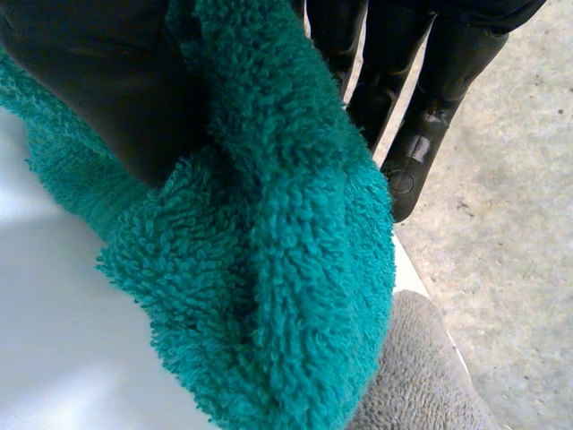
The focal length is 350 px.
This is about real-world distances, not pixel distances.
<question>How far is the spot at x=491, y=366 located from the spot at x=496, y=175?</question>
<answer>My estimate is 28.1cm.</answer>
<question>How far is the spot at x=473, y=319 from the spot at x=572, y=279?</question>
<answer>Best guess: 13.6cm.</answer>
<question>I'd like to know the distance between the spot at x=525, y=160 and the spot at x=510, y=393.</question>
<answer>I get 33.5cm.</answer>
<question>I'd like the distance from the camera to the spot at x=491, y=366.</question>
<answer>About 51.5cm.</answer>
